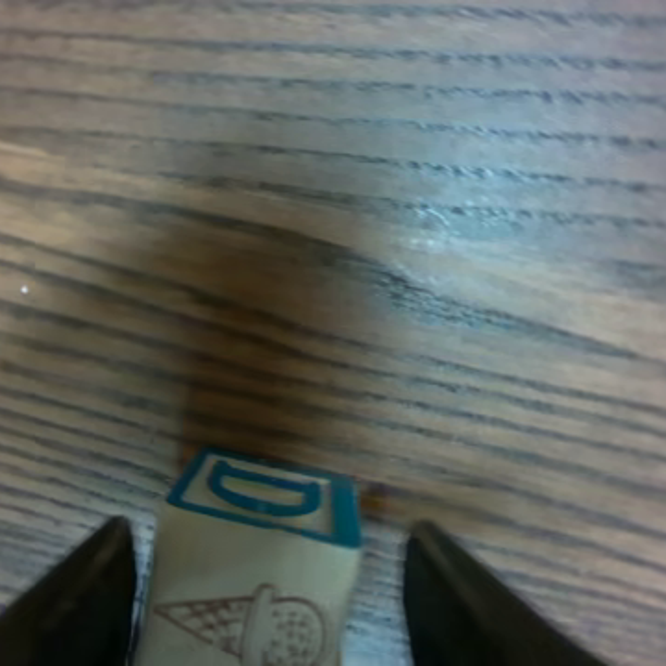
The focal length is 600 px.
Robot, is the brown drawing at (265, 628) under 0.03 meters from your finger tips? Yes
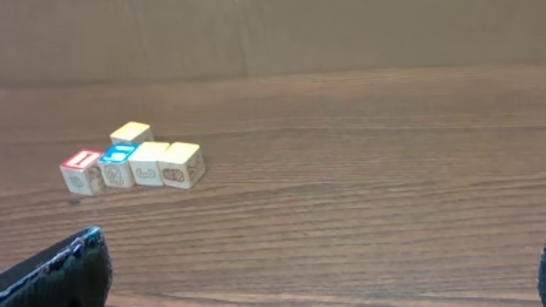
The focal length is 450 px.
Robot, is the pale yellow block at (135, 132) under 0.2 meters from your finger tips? No
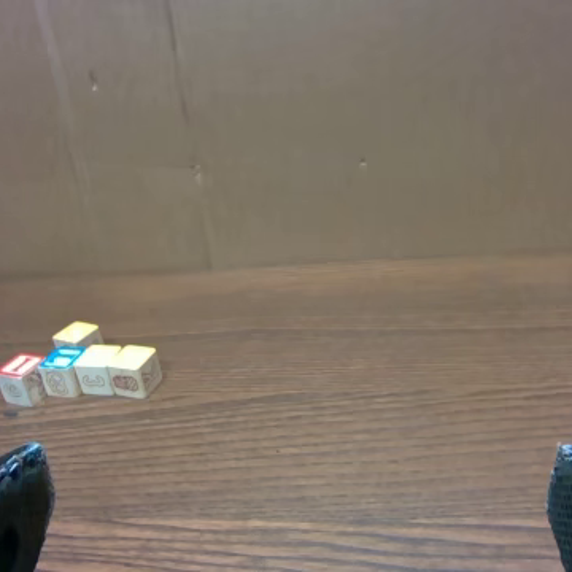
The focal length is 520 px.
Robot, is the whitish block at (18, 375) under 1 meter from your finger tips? Yes
